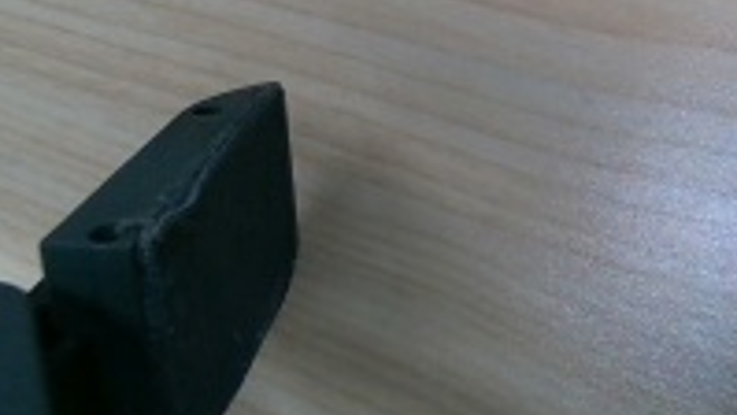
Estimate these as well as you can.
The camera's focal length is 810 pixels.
* **the spot at <587, 90>–the spot at <101, 205> distance (inches):** 2.6
* **the spot at <79, 372>–the spot at <449, 220> distance (inches):** 2.0
* **the spot at <687, 368>–the spot at <449, 61> distance (inches):** 2.1
* **the spot at <101, 205> camera distance (inches):** 2.9
* **depth reading for the spot at <79, 372> (inches):** 2.8
* **closest between the spot at <449, 220> and the spot at <53, 253>:** spot at <53, 253>
* **depth at the spot at <587, 90> (inches):** 4.3
